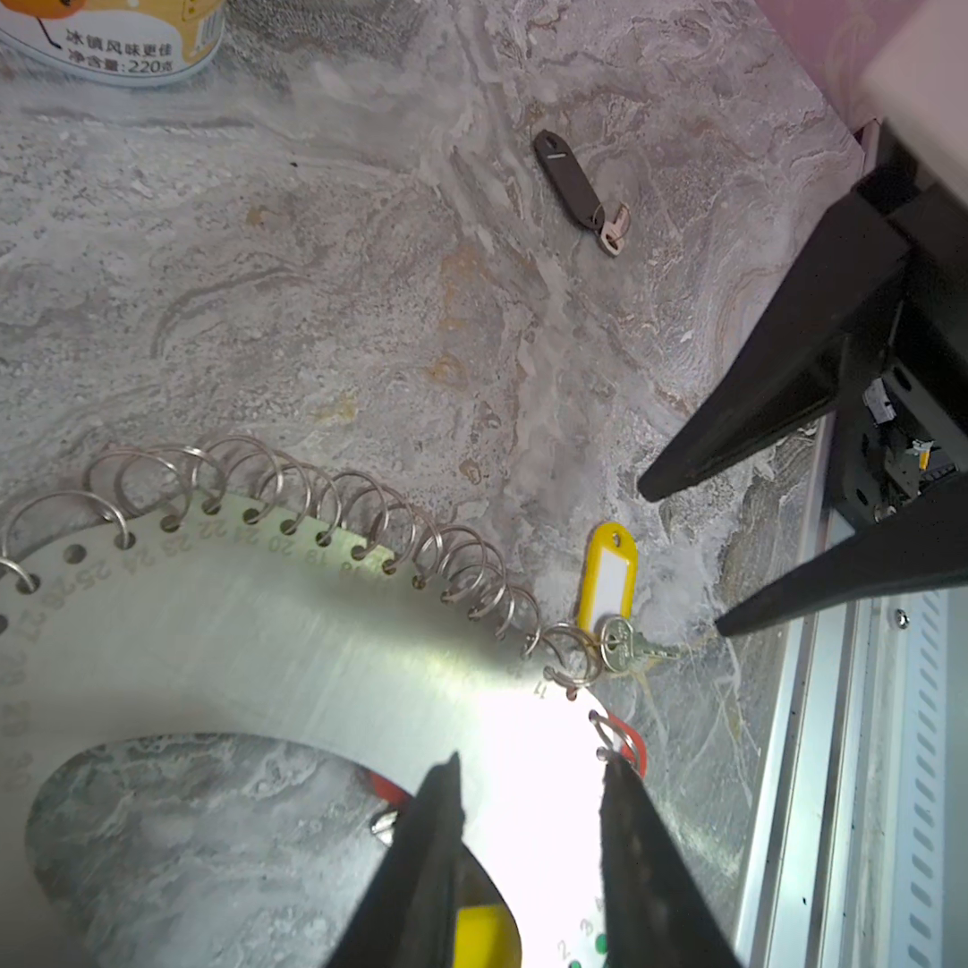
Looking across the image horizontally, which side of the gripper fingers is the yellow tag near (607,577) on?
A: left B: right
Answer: B
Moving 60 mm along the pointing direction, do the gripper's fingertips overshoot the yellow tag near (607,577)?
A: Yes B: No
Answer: B
